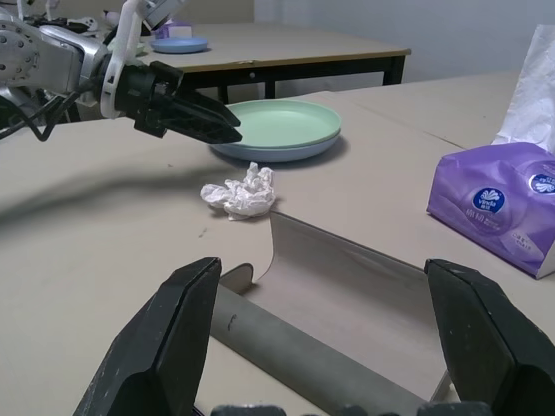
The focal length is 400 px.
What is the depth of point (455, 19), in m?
1.57
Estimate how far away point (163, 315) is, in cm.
9.0
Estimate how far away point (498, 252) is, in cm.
33.3
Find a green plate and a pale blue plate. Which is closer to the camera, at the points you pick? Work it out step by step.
Green plate: at (272, 124), depth ≈ 59.6 cm
Pale blue plate: at (165, 45), depth ≈ 126.0 cm
Comparison: 59.6 < 126.0
Closer to the camera: green plate
